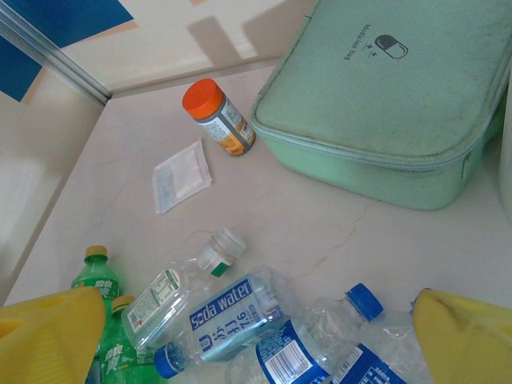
**Question:** Relative to the mint green box near <392, 104>, is the camera's pointing error a leftward one?
A) no
B) yes
**Answer:** B) yes

**Question:** Tapping the mint green box near <392, 104> on its right edge sends it which way, toward the centre or away from the centre of the image?
A) toward the centre
B) away from the centre
**Answer:** A) toward the centre

